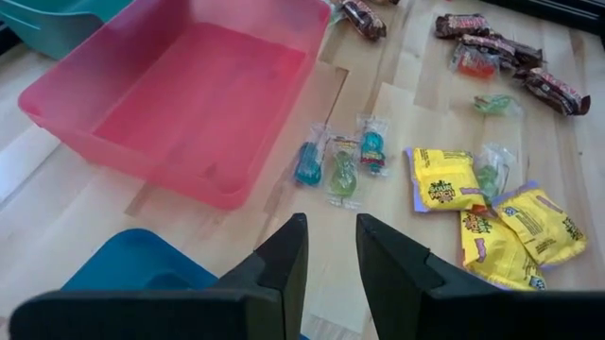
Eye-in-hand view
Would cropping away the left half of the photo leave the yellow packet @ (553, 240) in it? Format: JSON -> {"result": "yes"}
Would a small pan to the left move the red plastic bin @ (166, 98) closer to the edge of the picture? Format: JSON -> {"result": "no"}
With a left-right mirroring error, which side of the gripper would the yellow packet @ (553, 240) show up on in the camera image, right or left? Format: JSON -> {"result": "left"}
